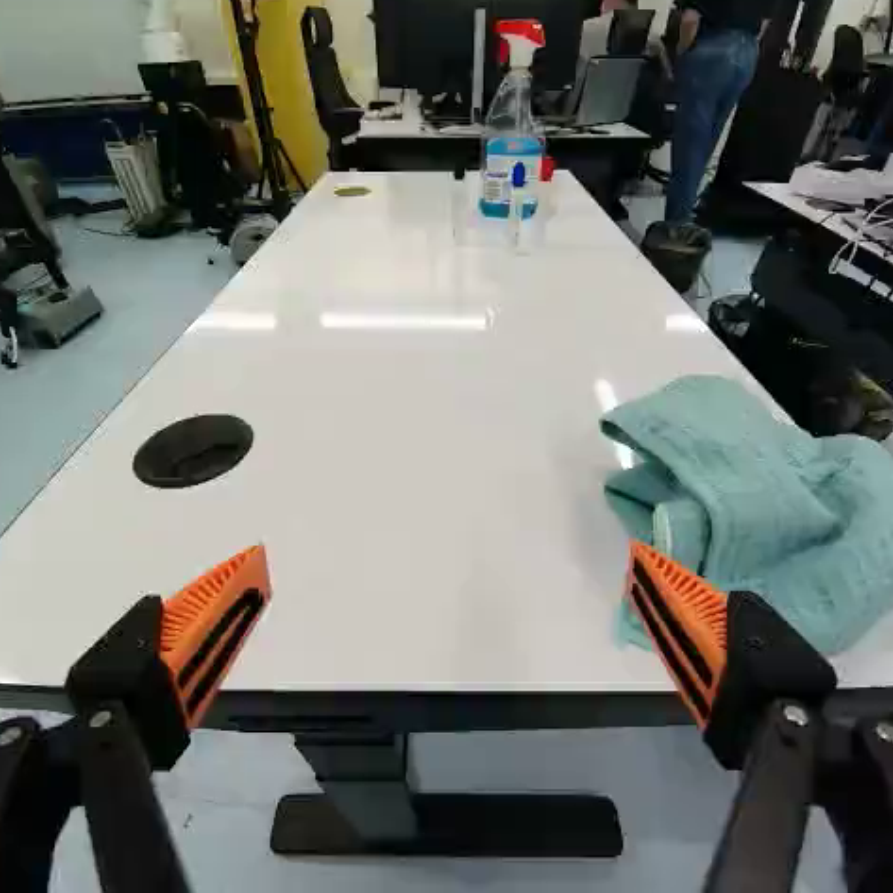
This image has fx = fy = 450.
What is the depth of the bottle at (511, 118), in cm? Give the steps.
Real size: about 6.9 cm
Edges: (485, 117), (532, 120)
Size in pixels = sqrt((532 - 485)^2 + (120 - 117)^2) = 47 px
Distance = focal length * real size / size in pixels = 450 * 6.9 / 47 = 66.1 cm
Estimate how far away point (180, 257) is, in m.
2.813
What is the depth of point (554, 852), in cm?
73.9
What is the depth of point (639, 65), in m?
1.863
